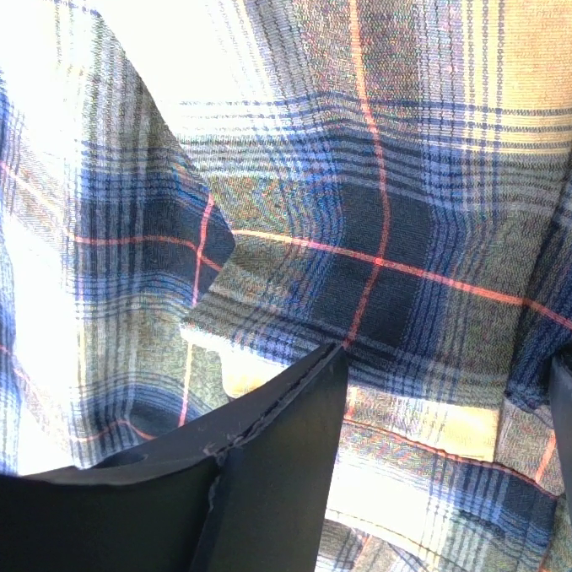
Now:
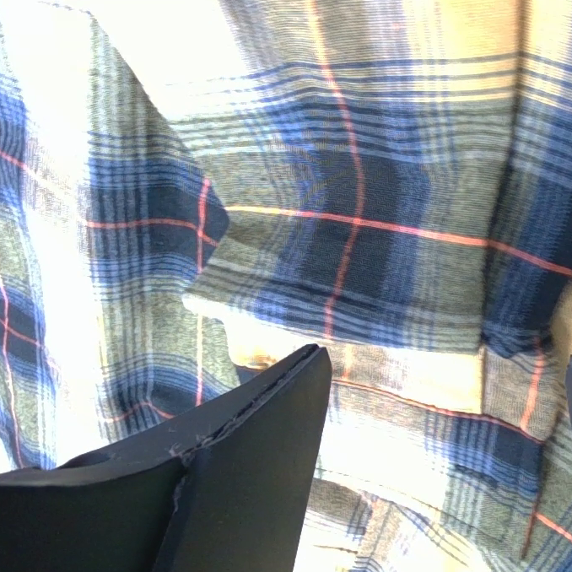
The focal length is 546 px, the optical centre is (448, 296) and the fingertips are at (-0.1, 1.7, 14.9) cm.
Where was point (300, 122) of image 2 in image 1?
[326, 153]
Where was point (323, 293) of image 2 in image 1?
[336, 336]
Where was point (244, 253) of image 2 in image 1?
[250, 283]
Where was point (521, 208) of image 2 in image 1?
[561, 268]
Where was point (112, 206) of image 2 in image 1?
[104, 221]
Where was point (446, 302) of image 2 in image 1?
[472, 359]
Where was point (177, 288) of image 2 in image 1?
[168, 308]
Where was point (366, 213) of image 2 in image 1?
[390, 253]
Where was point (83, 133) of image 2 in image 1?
[78, 143]
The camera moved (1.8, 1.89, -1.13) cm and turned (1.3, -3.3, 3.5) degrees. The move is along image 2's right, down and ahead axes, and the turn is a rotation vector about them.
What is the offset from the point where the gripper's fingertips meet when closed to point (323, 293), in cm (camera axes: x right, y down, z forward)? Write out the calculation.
Same point in image 1: (336, 336)
Lens distortion: small
With the camera's turn undone = (336, 336) rotated by (-1.3, 3.3, -3.5) degrees = (371, 354)
Disparity in y = 354 − 293 = 61 px
Pixels from centre = 354 − 296 = 58 px
Depth = (focal length × move down − pixels from centre × move ahead) ÷ disparity = (546 × 1.89 − 58 × (-1.13)) ÷ 61 = (1031.94 − (-65.54)) ÷ 61 = 1097.48 ÷ 61 = 18.0 cm
Right of the camera = (x − centre x) × depth ÷ focal length = (323 − 448) × 18.0 ÷ 546 = -4.1 cm
Down from the camera = (y − centre y) × depth ÷ focal length = (293 − 296) × 18.0 ÷ 546 = -0.1 cm
From the fingertips = (right, down, depth) − fingertips = (-4.1, -0.1, 18.0) − (-0.1, 1.7, 14.9) = (-4.0, -1.8, 3.1) cm
Would closing now pinch that exact spot? no
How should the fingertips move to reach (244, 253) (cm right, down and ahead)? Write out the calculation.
Same point in image 1: (250, 283)
Lens distortion: small
With the camera's turn undone = (250, 283) rotated by (-1.3, 3.3, -3.5) degrees = (285, 306)
Disparity in y = 306 − 253 = 53 px
Pixels from centre = 306 − 296 = 10 px
Depth = (focal length × move down − pixels from centre × move ahead) ÷ disparity = (546 × 1.89 − 10 × (-1.13)) ÷ 53 = (1031.94 − (-11.3)) ÷ 53 = 1043.24 ÷ 53 = 19.7 cm
Right of the camera = (x − centre x) × depth ÷ focal length = (244 − 448) × 19.7 ÷ 546 = -7.4 cm
Down from the camera = (y − centre y) × depth ÷ focal length = (253 − 296) × 19.7 ÷ 546 = -1.6 cm
From the fingertips = (right, down, depth) − fingertips = (-7.4, -1.6, 19.7) − (-0.1, 1.7, 14.9) = (-7.3, -3.3, 4.8) cm
Would closing now pinch that exact spot? no
